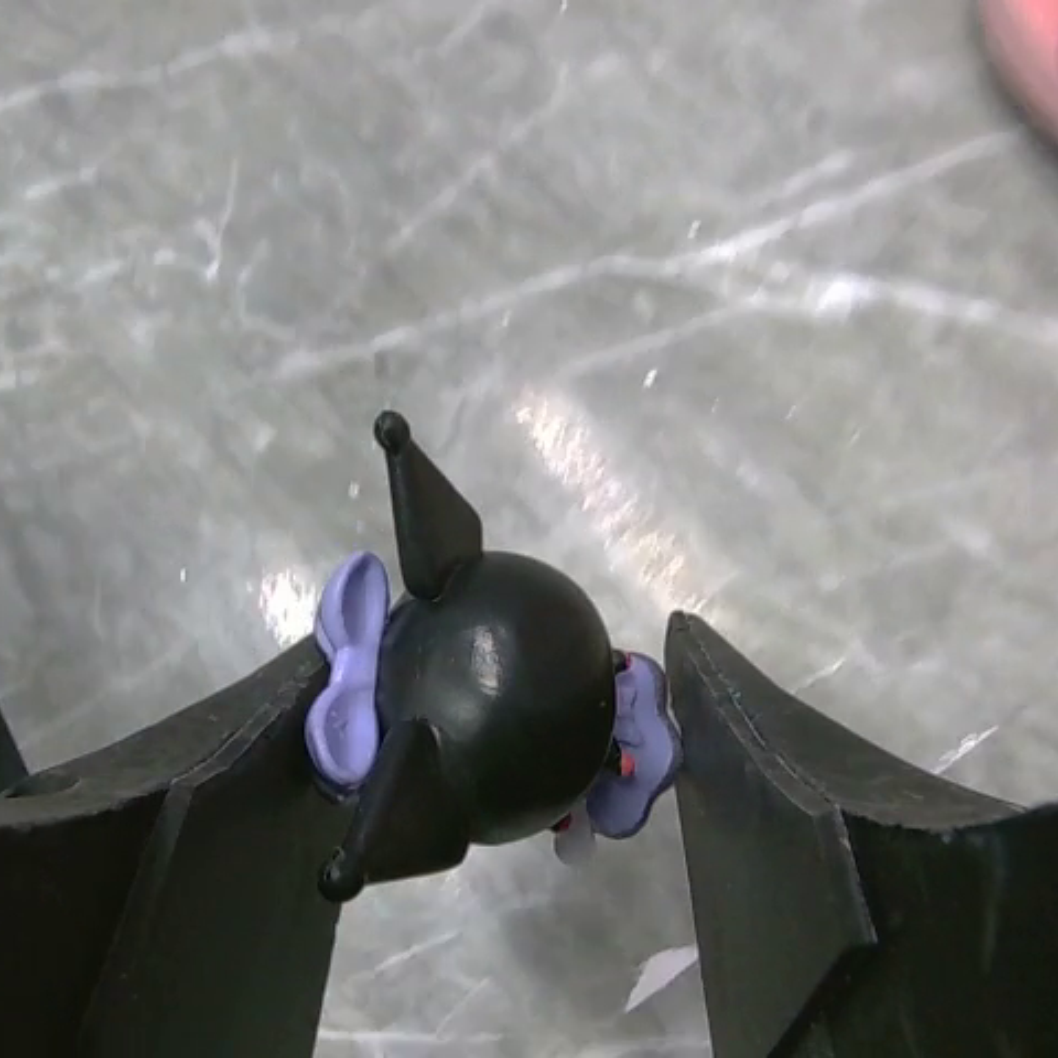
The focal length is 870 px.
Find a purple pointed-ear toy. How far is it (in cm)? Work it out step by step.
Pixel: (344, 732)
Edge pixels: (338, 792), (354, 557)
Size in the image = √((354 − 338)² + (792 − 557)²) = 236 px
True size ≈ 2.9 cm
Depth = focal length × true size / size in the image = 870 × 2.9 / 236 = 10.7 cm
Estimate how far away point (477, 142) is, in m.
0.278
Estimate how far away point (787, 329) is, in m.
0.244
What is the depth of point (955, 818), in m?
0.062
